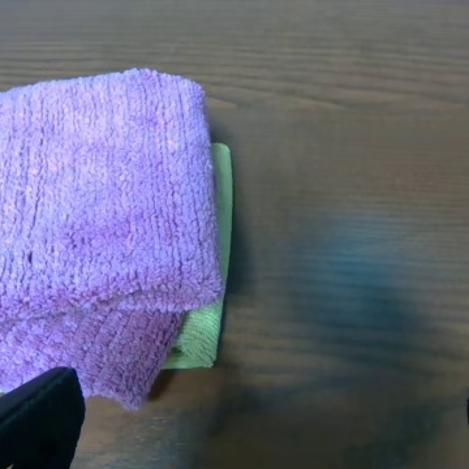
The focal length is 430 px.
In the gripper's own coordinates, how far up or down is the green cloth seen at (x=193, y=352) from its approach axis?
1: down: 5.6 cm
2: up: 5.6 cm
1

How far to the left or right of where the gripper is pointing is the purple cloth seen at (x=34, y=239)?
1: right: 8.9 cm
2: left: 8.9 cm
2

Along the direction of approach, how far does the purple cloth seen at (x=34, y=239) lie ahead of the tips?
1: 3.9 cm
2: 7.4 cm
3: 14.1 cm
2

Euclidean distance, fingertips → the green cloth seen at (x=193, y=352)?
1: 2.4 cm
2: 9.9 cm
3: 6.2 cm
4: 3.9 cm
2

